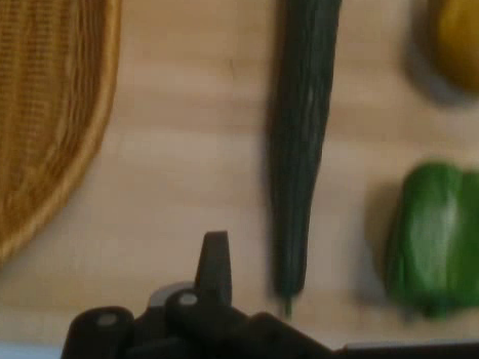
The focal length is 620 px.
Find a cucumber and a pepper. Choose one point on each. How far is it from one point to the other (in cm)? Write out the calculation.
Cucumber: at (308, 90), depth ≈ 39.5 cm
Pepper: at (448, 239), depth ≈ 35.9 cm
Offset in the image plane ≈ 11.8 cm
Depth offset = 39.5 - 35.9 = 3.6 cm
Total distance = √(offset in the image plane² + depth offset²) = √(11.8² + 3.6²) = 12.3 cm
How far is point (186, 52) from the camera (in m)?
0.430
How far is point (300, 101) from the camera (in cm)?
39.5
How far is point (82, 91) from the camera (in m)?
0.413
